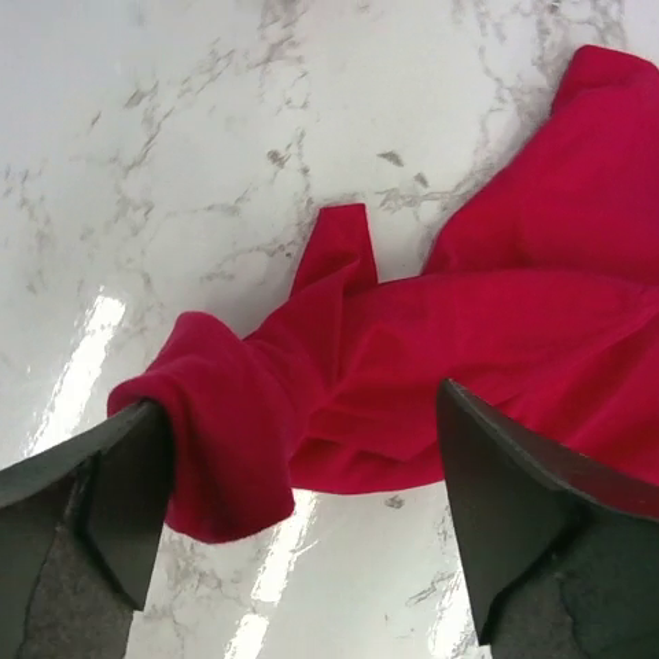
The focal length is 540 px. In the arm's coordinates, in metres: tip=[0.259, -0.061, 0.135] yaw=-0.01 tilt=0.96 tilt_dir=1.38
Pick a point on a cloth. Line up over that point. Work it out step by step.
Cloth: pixel (566, 298)
Going straight down, the gripper lands at: (281, 391)
Gap right in the image: about 0.157 m
Gap up in the image: about 0.042 m
Image right, in the arm's axes = (cos(yaw), sin(yaw)) = (cos(-0.01), sin(-0.01)) = (1.000, -0.010)
Image up, in the arm's axes = (-sin(yaw), cos(yaw)) = (0.010, 1.000)
Move = gap right * image right + gap up * image up = 0.157 * (1.000, -0.010) + 0.042 * (0.010, 1.000) = (0.157, 0.040) m
Goal = tip + move = (0.259, -0.061) + (0.157, 0.040) = (0.416, -0.021) m
Distance to move = sqrt(0.157^2 + 0.040^2) = 0.162 m
Lined up before the move (within 0.02 m)? 0.162 >= 0.02, so no
